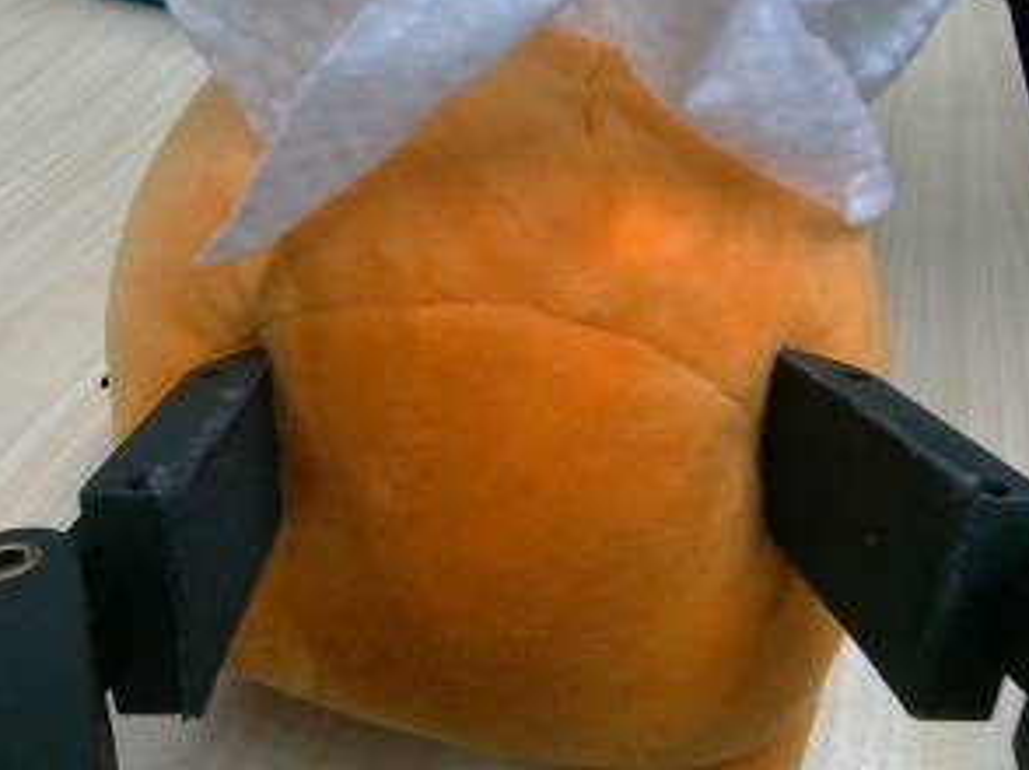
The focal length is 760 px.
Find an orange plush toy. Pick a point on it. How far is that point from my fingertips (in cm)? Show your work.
Where the fingertips would meet: at (519, 400), depth ≈ 11.4 cm
Orange plush toy: at (519, 456), depth ≈ 8.3 cm
Ahead = object depth - fingertip depth = 8.3 - 11.4 = -3.1 cm
Right of the fingertips ≈ -0.3 cm
Down from the fingertips ≈ 0.4 cm
Straight-line distance = √(ahead² + right² + down²) = √((-3.1)² + (-0.3)² + 0.4²) = 3.1 cm
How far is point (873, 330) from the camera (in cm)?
10.3
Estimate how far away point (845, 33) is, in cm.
10.1
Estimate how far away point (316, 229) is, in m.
0.087
